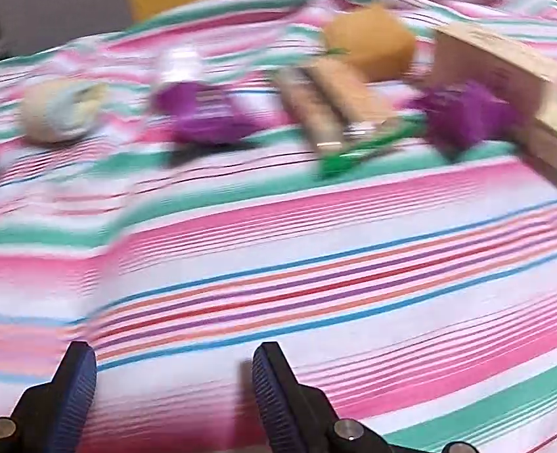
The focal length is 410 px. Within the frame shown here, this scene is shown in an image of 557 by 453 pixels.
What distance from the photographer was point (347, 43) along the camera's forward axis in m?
0.273

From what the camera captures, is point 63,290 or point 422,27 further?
point 422,27

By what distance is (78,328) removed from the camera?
0.509 ft

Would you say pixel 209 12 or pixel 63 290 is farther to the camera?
pixel 209 12

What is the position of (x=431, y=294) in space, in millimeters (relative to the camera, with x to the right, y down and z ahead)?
(63, 26, 153)

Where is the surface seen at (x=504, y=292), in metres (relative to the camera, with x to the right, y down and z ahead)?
(0.098, 0.025, 0.150)

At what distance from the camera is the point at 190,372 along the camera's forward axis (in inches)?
5.29

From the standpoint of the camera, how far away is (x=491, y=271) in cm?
15.9

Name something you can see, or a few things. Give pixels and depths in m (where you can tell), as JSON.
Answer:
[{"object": "snack bar", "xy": [334, 106], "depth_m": 0.221}, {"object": "tan sponge block", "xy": [372, 37], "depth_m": 0.272}, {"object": "pale cloth roll", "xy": [57, 110], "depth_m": 0.232}, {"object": "round table", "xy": [313, 257], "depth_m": 0.170}, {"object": "long carton", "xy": [529, 112]}, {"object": "purple packet", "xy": [202, 115], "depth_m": 0.207}]

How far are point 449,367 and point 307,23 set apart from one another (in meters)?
0.328

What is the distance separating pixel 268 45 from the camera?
1.051 ft

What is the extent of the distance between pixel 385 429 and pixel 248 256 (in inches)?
3.60

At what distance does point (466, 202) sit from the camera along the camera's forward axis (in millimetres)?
190

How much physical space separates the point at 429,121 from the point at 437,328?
0.424 feet

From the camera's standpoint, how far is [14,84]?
0.394m

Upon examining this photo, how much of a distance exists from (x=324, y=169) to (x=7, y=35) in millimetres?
1020

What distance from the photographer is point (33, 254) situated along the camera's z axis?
0.179m

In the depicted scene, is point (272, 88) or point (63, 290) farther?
point (272, 88)
